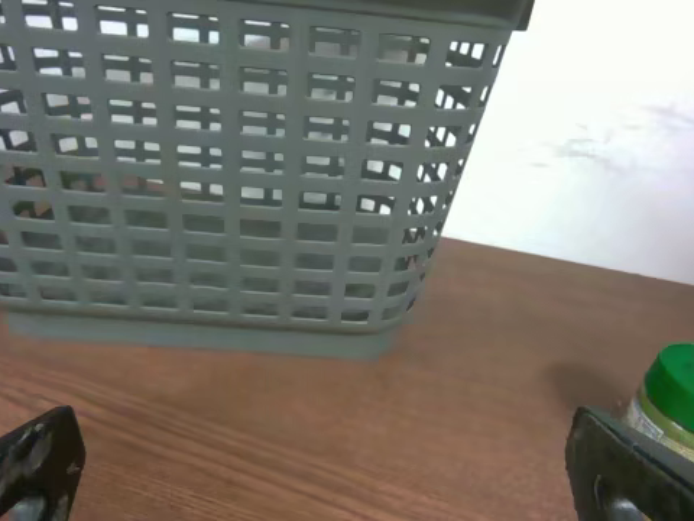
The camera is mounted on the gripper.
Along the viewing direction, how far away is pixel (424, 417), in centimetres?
33.9 centimetres or so.
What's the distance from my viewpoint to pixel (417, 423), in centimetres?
Close to 33.4 centimetres.
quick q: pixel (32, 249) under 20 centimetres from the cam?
No
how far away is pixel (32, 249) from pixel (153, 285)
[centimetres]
approx 8.2 centimetres
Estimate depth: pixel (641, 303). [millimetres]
About 524 millimetres from the camera.
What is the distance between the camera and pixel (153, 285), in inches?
Roughly 12.9 inches.
